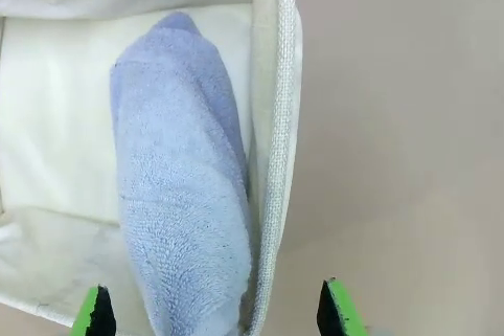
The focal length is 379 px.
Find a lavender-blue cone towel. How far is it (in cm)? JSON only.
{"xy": [181, 220], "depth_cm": 16.1}
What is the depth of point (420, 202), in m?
0.279
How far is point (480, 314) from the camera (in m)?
0.287
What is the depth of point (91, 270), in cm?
26.5
